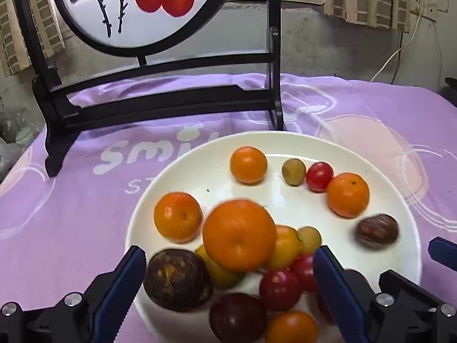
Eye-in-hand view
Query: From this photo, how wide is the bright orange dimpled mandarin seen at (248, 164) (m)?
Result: 0.038 metres.
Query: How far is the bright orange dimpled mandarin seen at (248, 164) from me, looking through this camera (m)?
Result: 0.244 metres.
